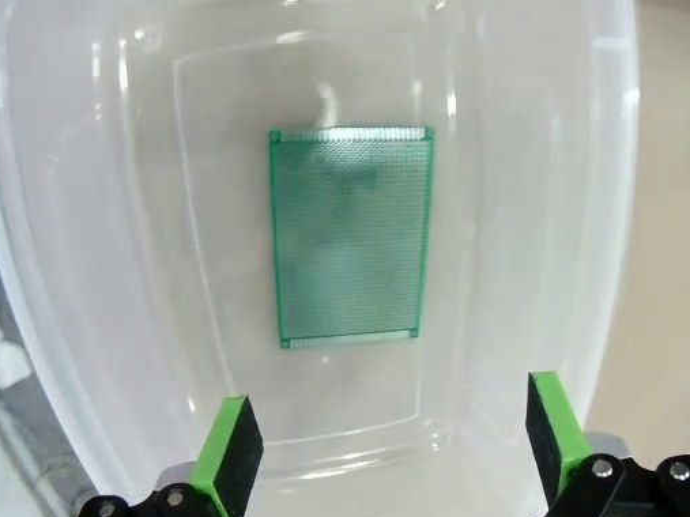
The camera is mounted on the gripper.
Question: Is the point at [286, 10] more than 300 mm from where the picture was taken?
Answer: no

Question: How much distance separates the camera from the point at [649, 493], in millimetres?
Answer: 86 mm

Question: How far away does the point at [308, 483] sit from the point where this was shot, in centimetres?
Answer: 33 cm

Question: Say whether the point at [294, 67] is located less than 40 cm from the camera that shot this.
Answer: yes

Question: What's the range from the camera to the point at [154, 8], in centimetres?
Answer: 19 cm

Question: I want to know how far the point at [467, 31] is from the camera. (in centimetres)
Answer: 22 cm

